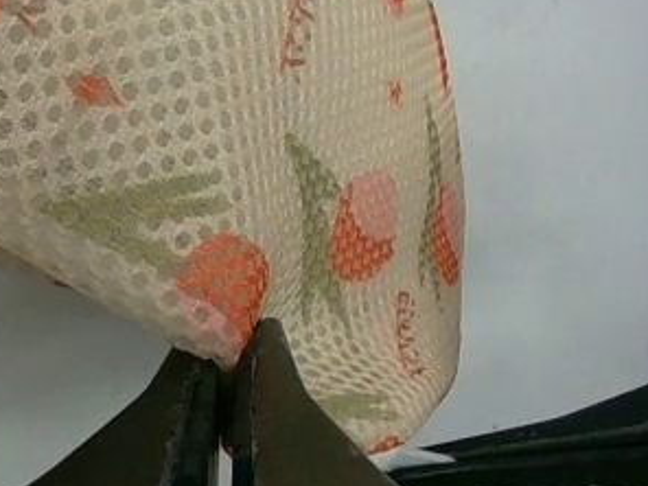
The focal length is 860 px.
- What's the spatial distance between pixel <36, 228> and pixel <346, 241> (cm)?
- 6.4 centimeters
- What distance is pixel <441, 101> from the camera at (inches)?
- 6.9 inches
